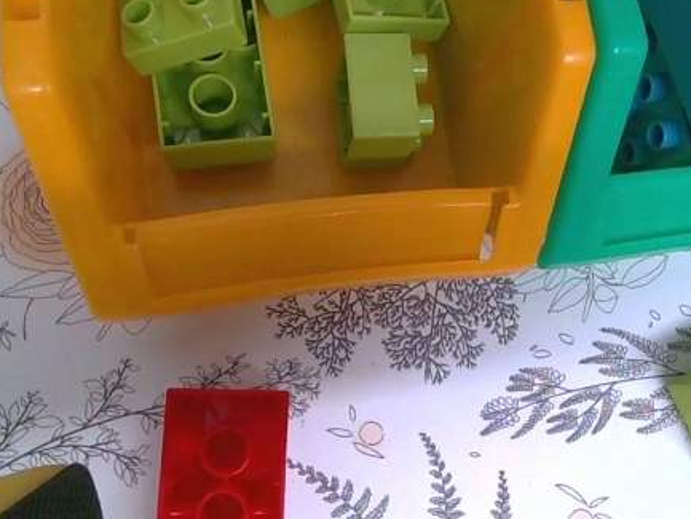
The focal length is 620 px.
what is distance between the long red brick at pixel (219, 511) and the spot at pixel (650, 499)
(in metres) 0.138 metres
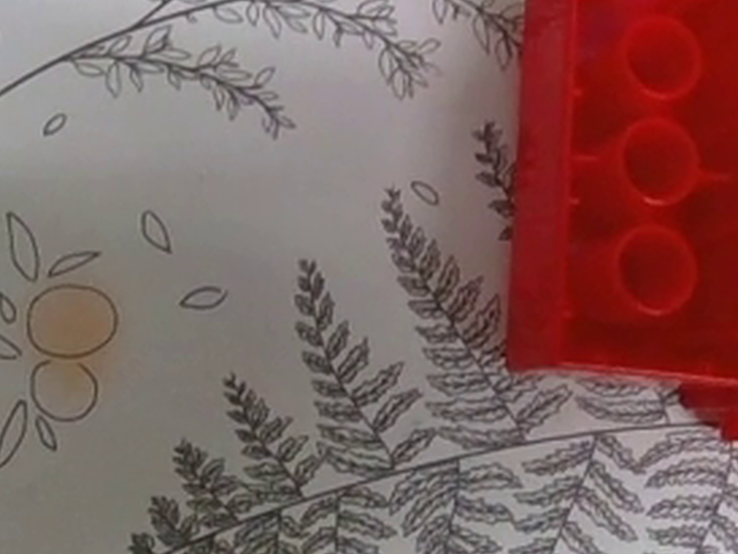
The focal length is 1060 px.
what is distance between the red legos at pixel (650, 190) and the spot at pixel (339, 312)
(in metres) 0.050 metres
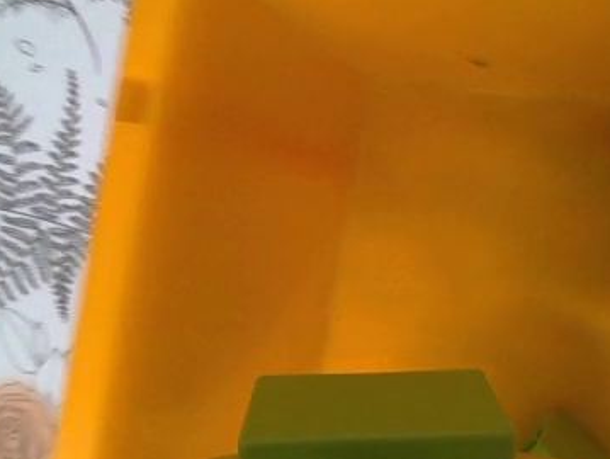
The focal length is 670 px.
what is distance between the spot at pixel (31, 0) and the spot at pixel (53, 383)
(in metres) 0.125 metres
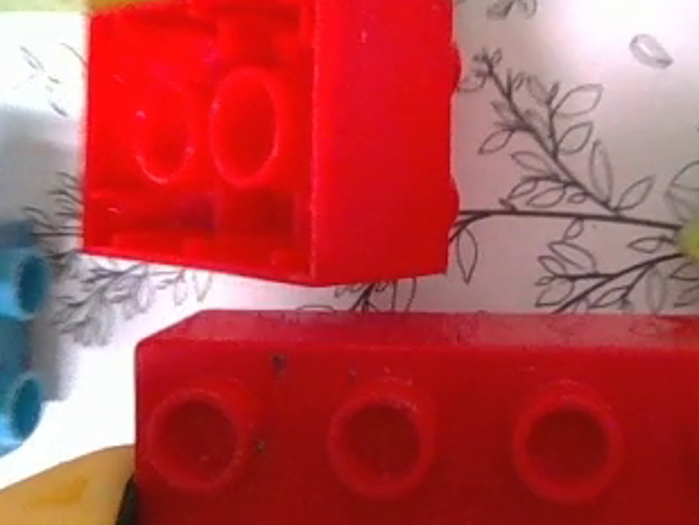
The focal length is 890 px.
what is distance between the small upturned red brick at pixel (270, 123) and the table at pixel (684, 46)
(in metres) 0.055 metres
